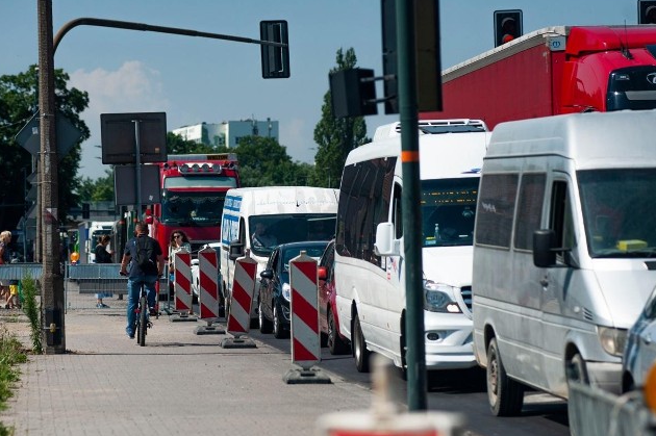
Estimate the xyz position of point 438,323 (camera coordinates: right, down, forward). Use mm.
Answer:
(1149, 1090, 15232)

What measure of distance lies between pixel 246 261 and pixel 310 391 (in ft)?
19.6

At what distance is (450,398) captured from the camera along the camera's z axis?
15.2 metres

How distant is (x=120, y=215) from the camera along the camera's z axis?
56229mm

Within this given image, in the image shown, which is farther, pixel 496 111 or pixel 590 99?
pixel 496 111

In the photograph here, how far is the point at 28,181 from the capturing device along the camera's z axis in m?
35.1

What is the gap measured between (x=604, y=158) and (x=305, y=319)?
5188 millimetres

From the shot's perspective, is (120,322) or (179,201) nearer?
(120,322)

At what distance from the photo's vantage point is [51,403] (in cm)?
1405

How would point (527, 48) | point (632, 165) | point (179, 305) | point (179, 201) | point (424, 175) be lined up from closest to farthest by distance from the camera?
point (632, 165) → point (424, 175) → point (527, 48) → point (179, 305) → point (179, 201)

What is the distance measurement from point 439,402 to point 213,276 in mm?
9803

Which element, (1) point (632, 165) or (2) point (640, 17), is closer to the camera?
(1) point (632, 165)

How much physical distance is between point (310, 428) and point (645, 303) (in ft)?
9.80

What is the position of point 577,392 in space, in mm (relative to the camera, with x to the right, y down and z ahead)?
(1051, 737, 6195)

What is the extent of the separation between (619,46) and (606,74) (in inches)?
35.3

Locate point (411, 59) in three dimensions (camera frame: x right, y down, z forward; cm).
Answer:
(52, -98, 912)

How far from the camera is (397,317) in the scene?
15.8 metres

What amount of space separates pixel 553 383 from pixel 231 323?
1021cm

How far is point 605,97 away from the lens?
56.4 ft

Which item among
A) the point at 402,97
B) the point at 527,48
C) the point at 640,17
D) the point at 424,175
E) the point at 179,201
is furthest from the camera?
the point at 179,201

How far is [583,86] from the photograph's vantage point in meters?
18.1

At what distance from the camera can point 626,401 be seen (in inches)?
211

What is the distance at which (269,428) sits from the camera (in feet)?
39.4
